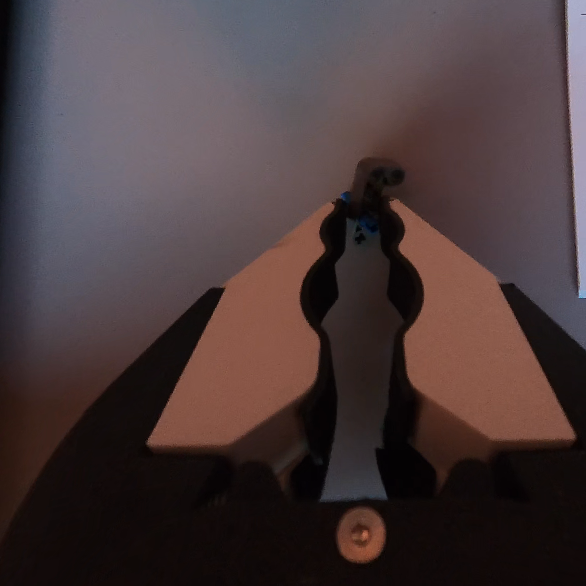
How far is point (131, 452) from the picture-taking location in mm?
72

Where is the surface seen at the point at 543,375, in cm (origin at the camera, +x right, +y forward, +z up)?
(4.4, 7.0, -1.4)

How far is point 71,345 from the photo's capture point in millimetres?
196

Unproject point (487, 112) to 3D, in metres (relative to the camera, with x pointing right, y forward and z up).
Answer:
(0.073, 0.141, 0.068)

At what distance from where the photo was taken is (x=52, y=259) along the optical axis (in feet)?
0.657

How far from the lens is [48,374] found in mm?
199

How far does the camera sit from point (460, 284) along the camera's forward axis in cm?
9.1

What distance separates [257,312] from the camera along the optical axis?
0.092 m

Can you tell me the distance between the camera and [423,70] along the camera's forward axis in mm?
148

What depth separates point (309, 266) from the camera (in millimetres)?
102

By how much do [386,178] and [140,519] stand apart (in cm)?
11.2

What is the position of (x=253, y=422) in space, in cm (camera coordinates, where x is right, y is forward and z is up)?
(-0.5, 7.2, -2.0)

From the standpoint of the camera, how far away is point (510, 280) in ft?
0.455
